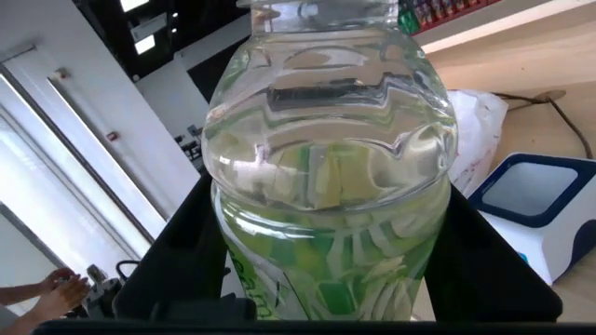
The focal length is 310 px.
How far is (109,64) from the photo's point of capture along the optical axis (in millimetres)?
2719

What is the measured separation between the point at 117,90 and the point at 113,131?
37.7cm

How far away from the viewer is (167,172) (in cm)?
297.1

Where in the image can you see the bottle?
(331, 186)

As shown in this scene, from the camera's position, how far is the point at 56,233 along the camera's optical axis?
273.8 cm

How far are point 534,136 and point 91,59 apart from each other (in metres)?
3.232

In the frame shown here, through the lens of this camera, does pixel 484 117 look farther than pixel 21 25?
No

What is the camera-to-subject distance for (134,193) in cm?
292.7

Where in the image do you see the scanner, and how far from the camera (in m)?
(535, 201), 0.286 m

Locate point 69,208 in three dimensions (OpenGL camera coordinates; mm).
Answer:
(-2068, -378, -2763)

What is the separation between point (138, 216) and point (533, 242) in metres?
3.223

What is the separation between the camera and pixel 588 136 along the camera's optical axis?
0.402 metres

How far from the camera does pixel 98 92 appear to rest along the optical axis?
107.26 inches

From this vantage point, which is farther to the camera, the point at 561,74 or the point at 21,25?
the point at 21,25

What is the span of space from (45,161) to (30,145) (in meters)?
0.168

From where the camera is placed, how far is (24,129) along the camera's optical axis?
8.437ft

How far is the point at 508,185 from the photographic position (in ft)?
1.051

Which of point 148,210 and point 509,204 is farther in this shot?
point 148,210

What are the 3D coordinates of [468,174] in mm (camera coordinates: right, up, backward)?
(242, -10, -424)
